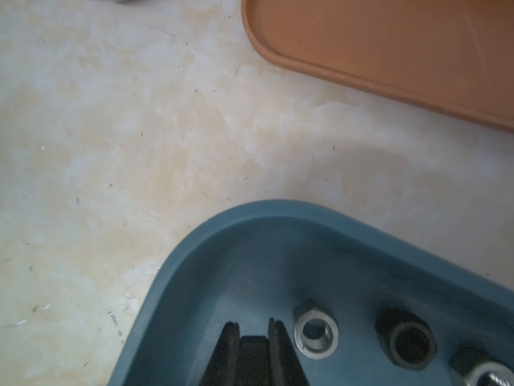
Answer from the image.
[request] Always grabbing the rightmost remaining item in view, which of the silver metal nut seen at (315,325) or the black nut seen at (407,340) gets picked second?
[reply] the silver metal nut
[request] To make space for a caption beside the black nut seen at (407,340), away from the silver metal nut seen at (315,325), should the image be padded on the left or right edge?
[reply] right
